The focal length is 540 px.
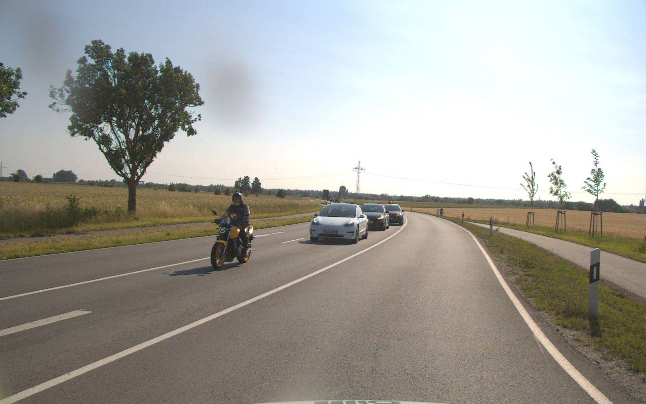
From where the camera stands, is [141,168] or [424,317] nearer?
[424,317]

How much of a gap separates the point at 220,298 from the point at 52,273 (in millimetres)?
4492

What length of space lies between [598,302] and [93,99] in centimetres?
2852

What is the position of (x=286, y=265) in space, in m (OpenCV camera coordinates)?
(-0.98, 1.50, 12.81)

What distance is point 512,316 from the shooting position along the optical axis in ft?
25.3

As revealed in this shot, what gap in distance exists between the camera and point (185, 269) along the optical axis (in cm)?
1145

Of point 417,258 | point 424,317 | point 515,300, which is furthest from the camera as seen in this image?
point 417,258

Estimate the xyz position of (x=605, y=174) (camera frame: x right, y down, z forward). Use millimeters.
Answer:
(17838, -1480, 34945)

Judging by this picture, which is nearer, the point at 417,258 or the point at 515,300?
the point at 515,300

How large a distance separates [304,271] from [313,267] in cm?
97

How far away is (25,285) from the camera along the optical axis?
9.09m

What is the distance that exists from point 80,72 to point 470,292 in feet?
84.3

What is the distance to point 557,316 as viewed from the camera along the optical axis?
780 cm

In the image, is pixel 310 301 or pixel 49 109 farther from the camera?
pixel 49 109

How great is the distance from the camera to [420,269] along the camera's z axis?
513 inches

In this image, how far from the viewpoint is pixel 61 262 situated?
41.5 feet

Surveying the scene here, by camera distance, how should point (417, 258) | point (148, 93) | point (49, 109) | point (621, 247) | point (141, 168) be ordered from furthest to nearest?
point (141, 168) → point (148, 93) → point (49, 109) → point (621, 247) → point (417, 258)

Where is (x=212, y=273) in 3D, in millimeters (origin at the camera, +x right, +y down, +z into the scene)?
(-2328, 1440, 10910)

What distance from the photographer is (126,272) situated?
429 inches

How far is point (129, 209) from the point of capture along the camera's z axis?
109 feet

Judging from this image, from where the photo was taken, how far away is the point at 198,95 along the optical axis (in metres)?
33.9

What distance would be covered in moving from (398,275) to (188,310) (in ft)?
17.8

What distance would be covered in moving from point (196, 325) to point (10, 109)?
17.4 metres
